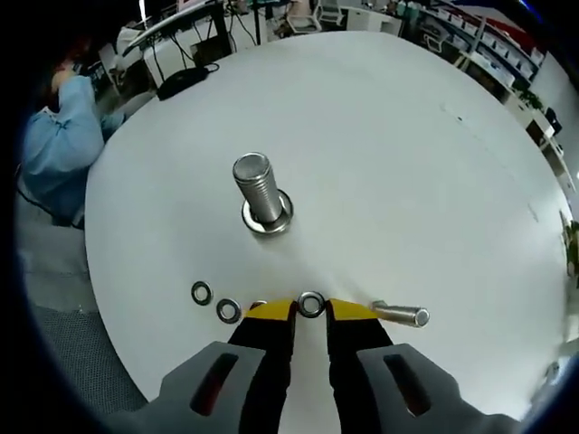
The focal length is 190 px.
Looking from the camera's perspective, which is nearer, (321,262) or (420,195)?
(321,262)

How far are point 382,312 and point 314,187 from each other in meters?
0.108

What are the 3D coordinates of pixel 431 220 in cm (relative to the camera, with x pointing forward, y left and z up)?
(14.6, -11.5, -0.4)

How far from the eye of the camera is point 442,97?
24.8 cm

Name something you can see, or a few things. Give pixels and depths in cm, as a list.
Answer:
- white worktop [407,163]: 17.0 cm
- threaded stud [257,190]: 9.2 cm
- loose bolt [399,314]: 7.8 cm
- washer [311,303]: 12.1 cm

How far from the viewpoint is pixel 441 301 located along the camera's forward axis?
11.7cm

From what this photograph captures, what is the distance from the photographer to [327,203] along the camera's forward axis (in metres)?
0.151

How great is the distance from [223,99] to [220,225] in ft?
0.639

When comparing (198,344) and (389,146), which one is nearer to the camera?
(198,344)

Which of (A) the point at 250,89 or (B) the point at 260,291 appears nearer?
(B) the point at 260,291

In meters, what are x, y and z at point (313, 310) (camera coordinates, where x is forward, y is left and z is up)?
(0.120, -0.006, -0.065)

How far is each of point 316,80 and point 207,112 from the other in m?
0.164

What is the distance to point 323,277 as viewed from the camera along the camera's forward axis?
0.423 feet

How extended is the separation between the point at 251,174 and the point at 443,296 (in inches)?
6.67

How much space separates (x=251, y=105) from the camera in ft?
0.679

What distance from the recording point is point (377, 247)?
0.450 feet

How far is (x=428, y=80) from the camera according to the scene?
0.278 meters

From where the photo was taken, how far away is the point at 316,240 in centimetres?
14.0
